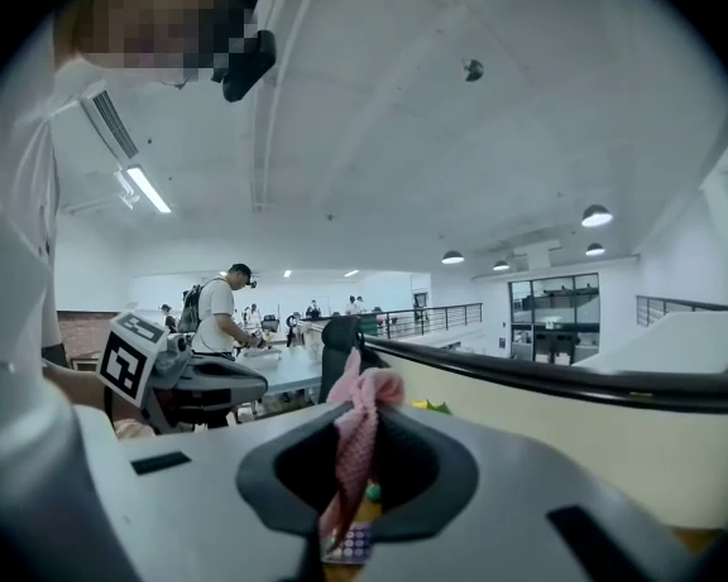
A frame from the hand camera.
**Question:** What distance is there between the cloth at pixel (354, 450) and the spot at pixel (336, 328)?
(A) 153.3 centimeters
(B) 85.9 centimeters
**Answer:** (B)

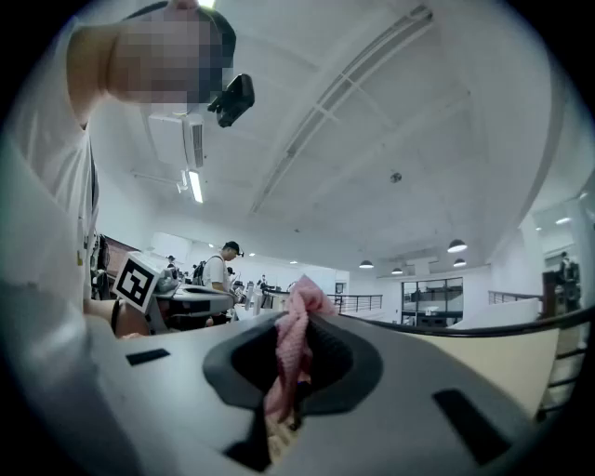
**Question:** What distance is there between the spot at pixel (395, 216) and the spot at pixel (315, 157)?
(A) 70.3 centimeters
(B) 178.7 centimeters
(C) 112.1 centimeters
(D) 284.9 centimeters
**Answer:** (D)

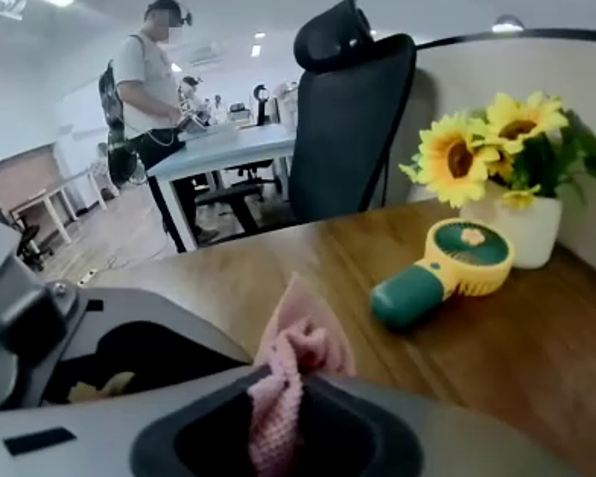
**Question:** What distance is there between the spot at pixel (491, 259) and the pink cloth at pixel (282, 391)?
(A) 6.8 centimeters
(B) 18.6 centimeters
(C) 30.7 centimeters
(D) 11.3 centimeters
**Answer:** (B)

